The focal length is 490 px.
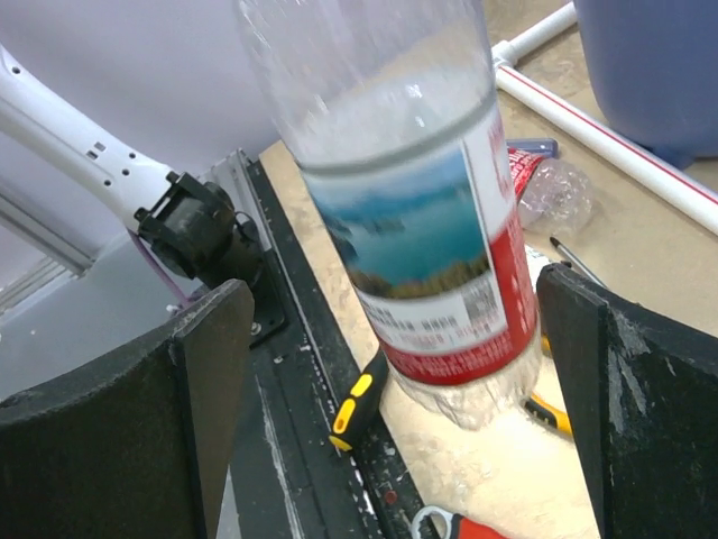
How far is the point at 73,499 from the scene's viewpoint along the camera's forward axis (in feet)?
0.239

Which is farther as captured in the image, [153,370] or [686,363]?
[153,370]

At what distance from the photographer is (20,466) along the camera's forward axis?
6.4 cm

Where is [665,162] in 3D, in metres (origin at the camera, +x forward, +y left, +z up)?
(0.417, -0.274, 0.096)

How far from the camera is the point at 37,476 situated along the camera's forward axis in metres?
0.066

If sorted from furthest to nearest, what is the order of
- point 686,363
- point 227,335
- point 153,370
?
point 227,335, point 153,370, point 686,363

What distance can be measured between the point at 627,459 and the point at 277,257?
53.5cm

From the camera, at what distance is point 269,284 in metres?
0.570

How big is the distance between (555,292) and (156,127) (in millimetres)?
691

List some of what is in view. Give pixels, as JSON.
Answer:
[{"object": "clear labelled bottle", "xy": [407, 225]}]

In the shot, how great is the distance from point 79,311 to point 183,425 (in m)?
0.691

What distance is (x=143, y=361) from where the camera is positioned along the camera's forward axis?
91 millimetres

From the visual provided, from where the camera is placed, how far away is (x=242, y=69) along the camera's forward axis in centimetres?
69.1

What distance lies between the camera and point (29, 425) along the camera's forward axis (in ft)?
0.213

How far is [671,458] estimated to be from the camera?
0.068 m

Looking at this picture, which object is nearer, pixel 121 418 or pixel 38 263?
pixel 121 418

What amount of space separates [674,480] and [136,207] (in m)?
0.491

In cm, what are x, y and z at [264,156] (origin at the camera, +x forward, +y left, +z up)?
(75.7, 14.4, 17.2)
